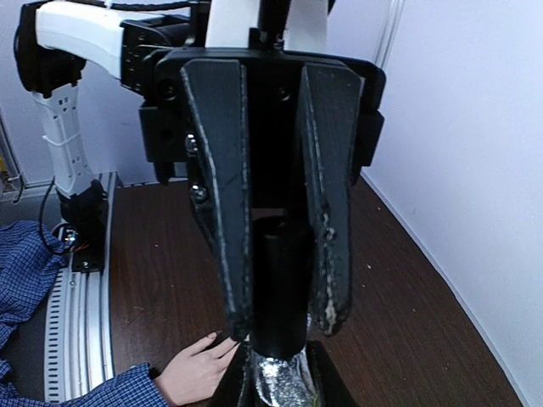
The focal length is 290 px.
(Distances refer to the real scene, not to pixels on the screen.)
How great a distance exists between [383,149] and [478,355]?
23.80 inches

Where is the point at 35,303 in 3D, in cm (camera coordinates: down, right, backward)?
(18.4, -43.0, -36.8)

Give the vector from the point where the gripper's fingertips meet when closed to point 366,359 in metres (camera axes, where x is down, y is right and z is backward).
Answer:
(0.220, 0.156, -0.341)

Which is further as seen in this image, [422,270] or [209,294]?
[422,270]

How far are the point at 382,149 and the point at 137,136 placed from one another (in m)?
0.679

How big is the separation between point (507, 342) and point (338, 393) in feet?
2.225

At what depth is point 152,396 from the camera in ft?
0.961

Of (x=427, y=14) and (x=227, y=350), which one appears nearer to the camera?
(x=227, y=350)

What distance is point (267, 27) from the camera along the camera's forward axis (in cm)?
9.2

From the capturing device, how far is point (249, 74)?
8.9 centimetres

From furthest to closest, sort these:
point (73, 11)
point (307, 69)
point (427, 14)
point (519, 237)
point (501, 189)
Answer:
point (427, 14) > point (501, 189) > point (519, 237) > point (73, 11) > point (307, 69)

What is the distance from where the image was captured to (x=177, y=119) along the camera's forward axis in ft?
0.348

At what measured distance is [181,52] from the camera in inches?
3.50

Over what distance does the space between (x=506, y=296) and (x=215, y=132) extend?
678 millimetres

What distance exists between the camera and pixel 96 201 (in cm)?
46.3

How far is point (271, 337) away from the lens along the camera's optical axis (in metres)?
0.067

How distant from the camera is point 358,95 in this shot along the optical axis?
0.082m

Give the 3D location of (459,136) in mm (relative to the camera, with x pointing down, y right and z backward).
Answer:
(-147, 419, -553)

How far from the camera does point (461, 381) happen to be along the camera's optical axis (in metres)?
0.399

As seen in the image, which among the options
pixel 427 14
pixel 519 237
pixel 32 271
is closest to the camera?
pixel 32 271

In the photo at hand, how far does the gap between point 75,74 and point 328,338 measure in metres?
0.581

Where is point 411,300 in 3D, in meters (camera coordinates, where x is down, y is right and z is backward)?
(0.209, 0.288, -0.537)

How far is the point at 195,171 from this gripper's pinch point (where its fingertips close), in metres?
0.073

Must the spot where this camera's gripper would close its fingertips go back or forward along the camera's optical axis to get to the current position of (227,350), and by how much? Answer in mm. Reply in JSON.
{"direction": "forward", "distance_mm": 306}

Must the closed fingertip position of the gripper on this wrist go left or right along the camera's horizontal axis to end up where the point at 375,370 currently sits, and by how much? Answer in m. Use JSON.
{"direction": "right", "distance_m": 0.171}

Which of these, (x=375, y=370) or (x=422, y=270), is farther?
(x=422, y=270)
